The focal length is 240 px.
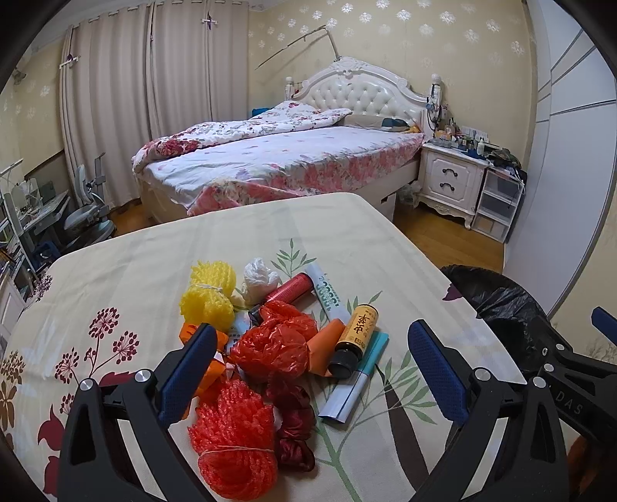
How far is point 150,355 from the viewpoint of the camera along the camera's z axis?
18.3 centimetres

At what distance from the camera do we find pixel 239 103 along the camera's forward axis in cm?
261.5

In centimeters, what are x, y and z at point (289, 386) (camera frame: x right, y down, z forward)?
(-1.5, 8.3, 13.9)

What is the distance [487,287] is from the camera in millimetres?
367

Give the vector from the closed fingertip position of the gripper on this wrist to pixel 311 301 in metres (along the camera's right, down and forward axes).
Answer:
(-0.001, 0.009, 0.116)

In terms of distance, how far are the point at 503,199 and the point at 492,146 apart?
1.510 feet

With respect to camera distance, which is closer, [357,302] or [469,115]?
[357,302]

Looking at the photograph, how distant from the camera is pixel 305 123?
5.339 feet

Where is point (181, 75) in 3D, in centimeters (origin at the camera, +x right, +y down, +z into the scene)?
(-153.1, -215.3, 181.7)

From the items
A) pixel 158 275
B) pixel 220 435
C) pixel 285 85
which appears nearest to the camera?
pixel 220 435

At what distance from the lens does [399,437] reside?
0.130 metres

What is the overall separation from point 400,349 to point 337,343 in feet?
0.209

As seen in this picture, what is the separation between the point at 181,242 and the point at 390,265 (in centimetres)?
32.3

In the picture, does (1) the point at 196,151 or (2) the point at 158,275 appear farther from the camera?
(1) the point at 196,151

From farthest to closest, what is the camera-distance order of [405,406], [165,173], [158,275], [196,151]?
[196,151], [165,173], [158,275], [405,406]

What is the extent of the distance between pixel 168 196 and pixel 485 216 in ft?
6.744

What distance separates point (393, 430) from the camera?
135mm

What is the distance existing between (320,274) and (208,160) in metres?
0.871

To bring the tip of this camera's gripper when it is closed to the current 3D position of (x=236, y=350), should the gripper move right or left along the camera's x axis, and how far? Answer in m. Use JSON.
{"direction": "left", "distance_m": 0.055}

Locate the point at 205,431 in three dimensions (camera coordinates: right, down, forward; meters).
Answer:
(-0.063, 0.101, 0.101)

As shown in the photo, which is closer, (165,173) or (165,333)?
(165,333)

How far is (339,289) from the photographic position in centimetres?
25.8

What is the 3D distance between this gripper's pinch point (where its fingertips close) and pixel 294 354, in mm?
44

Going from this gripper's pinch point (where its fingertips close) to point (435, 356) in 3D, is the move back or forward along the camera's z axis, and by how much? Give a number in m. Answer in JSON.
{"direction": "back", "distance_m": 0.049}

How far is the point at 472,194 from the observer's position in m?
1.444

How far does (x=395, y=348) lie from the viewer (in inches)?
7.66

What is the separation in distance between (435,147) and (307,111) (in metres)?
1.391
